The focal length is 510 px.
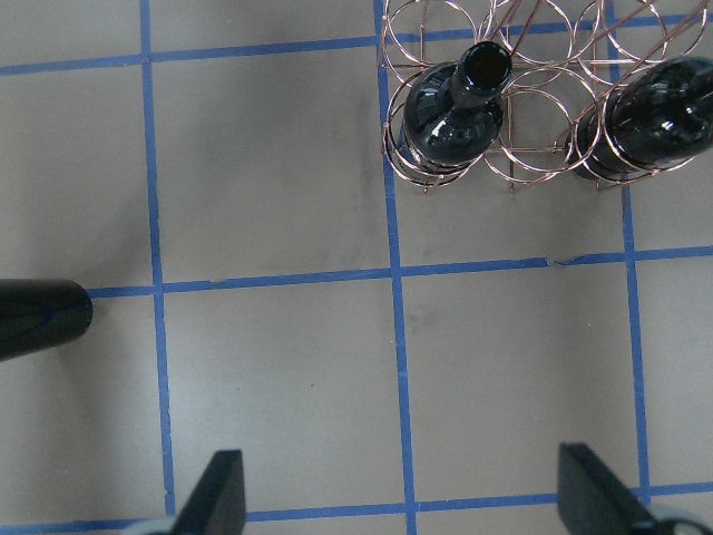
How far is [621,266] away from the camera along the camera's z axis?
52.1 cm

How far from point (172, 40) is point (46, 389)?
38.3cm

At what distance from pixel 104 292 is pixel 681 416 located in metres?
0.601

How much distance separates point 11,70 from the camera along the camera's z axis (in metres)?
0.532

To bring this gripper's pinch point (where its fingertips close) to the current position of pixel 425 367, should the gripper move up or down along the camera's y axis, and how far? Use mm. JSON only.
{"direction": "down", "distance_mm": 45}

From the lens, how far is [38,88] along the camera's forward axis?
53.1cm

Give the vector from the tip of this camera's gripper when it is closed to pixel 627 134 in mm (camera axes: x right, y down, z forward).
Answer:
(193, -160, 235)

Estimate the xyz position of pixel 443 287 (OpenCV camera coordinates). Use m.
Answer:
(0.082, 0.023, 0.523)

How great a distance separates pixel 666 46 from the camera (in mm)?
517

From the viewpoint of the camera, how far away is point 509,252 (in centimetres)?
52.3

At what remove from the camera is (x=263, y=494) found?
52.4 cm

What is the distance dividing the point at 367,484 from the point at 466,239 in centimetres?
26.9

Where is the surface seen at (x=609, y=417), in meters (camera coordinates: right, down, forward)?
(0.249, 0.155, 0.519)

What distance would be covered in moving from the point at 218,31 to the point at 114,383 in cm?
37.8

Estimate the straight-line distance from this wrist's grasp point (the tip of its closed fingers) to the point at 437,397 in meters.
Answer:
0.376

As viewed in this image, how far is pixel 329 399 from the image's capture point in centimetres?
52.4

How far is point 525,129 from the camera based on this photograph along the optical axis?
1.716 ft

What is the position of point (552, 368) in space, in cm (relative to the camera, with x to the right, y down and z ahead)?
(19.1, 10.6, 52.1)

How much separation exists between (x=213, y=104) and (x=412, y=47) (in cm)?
21.3

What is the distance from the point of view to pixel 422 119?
357mm

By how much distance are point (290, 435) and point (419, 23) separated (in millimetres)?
441

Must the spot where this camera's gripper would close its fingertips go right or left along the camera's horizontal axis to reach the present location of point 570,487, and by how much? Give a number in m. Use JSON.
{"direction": "right", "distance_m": 0.045}
